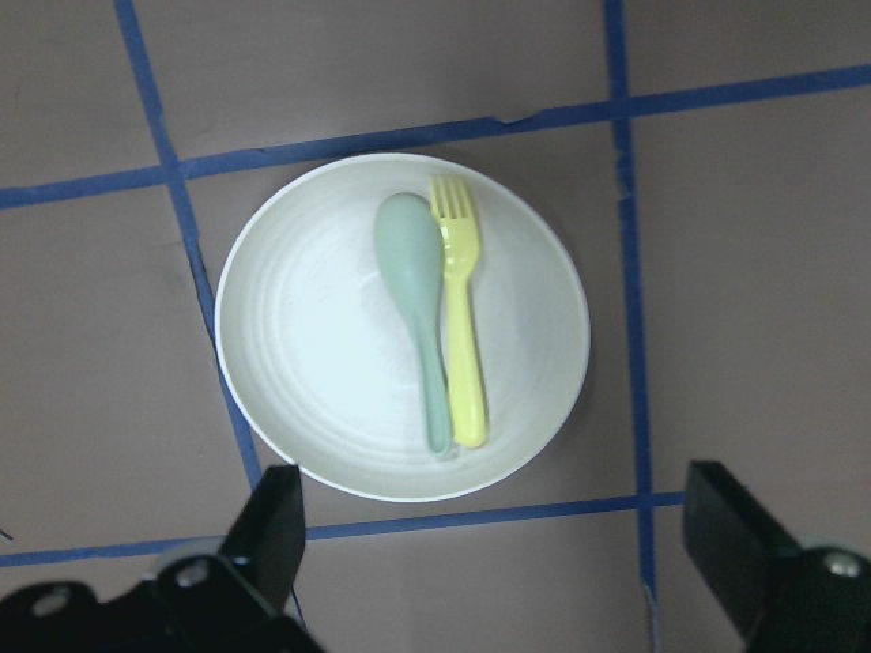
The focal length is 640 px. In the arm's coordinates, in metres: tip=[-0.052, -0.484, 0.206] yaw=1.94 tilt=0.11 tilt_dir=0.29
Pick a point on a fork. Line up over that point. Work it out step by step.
Fork: pixel (452, 204)
Where the gripper would land: (477, 280)
Gap right in the picture ≈ -0.013 m
Gap up in the picture ≈ 0.044 m
Picture right, in the arm's axes = (cos(yaw), sin(yaw)) = (cos(1.94), sin(1.94)) = (-0.361, 0.933)
Picture up, in the arm's axes = (-sin(yaw), cos(yaw)) = (-0.933, -0.361)
Move = gap right * picture right + gap up * picture up = -0.013 * (-0.361, 0.933) + 0.044 * (-0.933, -0.361) = (-0.036, -0.028) m
Goal = tip + move = (-0.052, -0.484) + (-0.036, -0.028) = (-0.088, -0.512) m
Length of the move = sqrt((-0.036)^2 + (-0.028)^2) = 0.046 m
Lined up already (within 0.02 m)? 0.046 >= 0.02, so no
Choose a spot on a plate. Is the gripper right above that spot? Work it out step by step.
Plate: pixel (316, 354)
Where the gripper would land: (477, 280)
Gap right in the picture ≈ -0.094 m
Gap up in the picture ≈ -0.043 m
Picture right, in the arm's axes = (cos(yaw), sin(yaw)) = (cos(1.94), sin(1.94)) = (-0.361, 0.933)
Picture up, in the arm's axes = (-sin(yaw), cos(yaw)) = (-0.933, -0.361)
Move = gap right * picture right + gap up * picture up = -0.094 * (-0.361, 0.933) + (-0.043) * (-0.933, -0.361) = (0.074, -0.072) m
Goal = tip + move = (-0.052, -0.484) + (0.074, -0.072) = (0.022, -0.556) m
Length of the move = sqrt(0.074^2 + (-0.072)^2) = 0.103 m
Lined up (within 0.02 m)? 0.103 >= 0.02, so no
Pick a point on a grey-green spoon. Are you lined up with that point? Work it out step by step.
Grey-green spoon: pixel (410, 245)
Where the gripper would land: (477, 280)
Gap right in the picture ≈ -0.035 m
Gap up in the picture ≈ 0.024 m
Picture right, in the arm's axes = (cos(yaw), sin(yaw)) = (cos(1.94), sin(1.94)) = (-0.361, 0.933)
Picture up, in the arm's axes = (-sin(yaw), cos(yaw)) = (-0.933, -0.361)
Move = gap right * picture right + gap up * picture up = -0.035 * (-0.361, 0.933) + 0.024 * (-0.933, -0.361) = (-0.010, -0.041) m
Goal = tip + move = (-0.052, -0.484) + (-0.010, -0.041) = (-0.062, -0.525) m
Length of the move = sqrt((-0.010)^2 + (-0.041)^2) = 0.042 m
Lined up (within 0.02 m)? 0.042 >= 0.02, so no
